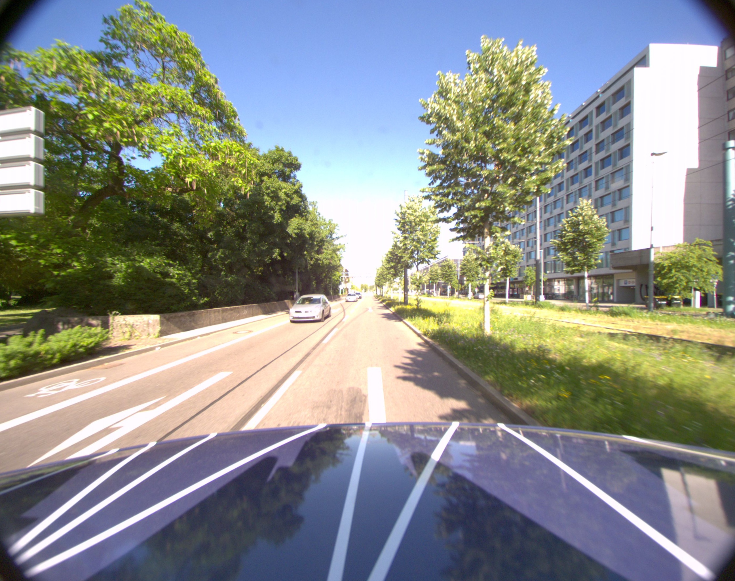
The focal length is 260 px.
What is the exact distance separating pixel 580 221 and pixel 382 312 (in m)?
14.4

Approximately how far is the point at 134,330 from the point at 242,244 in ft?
39.2

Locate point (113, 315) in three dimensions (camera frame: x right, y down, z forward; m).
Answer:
(-9.10, 0.77, 9.18)

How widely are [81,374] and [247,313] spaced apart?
32.2 ft

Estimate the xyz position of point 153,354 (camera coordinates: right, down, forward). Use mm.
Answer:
(-6433, 1817, 7699)

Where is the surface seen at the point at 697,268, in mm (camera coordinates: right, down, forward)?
(28948, -2154, 22726)

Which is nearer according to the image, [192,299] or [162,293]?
[162,293]

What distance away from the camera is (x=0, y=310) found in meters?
22.5

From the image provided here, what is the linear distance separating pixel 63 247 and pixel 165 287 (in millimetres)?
3665

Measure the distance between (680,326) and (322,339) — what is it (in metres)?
14.4

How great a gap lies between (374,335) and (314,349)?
8.96 ft

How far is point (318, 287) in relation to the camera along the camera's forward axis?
41.2 m

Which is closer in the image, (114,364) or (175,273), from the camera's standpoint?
(114,364)

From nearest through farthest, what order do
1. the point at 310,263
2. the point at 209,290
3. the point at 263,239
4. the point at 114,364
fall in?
the point at 114,364 → the point at 209,290 → the point at 263,239 → the point at 310,263

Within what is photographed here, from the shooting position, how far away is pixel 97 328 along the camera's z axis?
27.1 feet

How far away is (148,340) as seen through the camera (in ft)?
28.7

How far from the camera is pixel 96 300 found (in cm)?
896

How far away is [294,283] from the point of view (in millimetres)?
28750

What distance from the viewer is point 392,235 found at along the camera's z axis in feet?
52.5

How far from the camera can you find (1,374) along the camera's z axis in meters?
4.70

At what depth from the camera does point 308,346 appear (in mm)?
8142

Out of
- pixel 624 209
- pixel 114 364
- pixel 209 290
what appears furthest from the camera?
pixel 624 209

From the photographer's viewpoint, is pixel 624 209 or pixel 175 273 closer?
pixel 175 273
